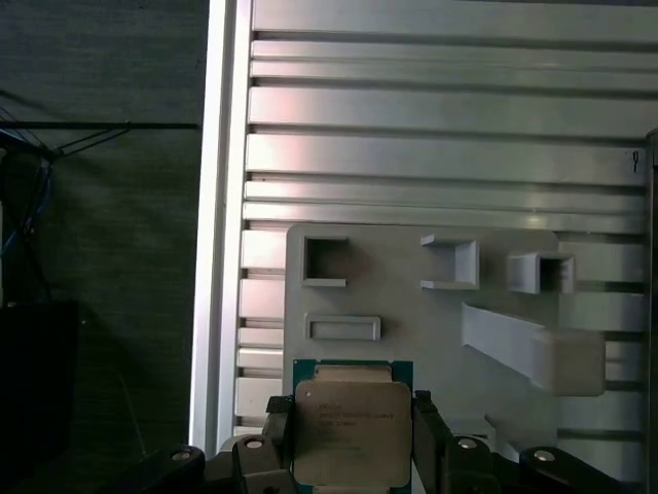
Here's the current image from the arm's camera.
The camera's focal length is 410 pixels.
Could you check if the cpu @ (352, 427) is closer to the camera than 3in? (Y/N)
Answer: N
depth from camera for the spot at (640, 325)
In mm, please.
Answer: 326mm
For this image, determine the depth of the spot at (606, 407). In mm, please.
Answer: 325mm
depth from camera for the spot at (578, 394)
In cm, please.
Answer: 18.3cm
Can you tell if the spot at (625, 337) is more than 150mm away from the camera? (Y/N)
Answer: Y
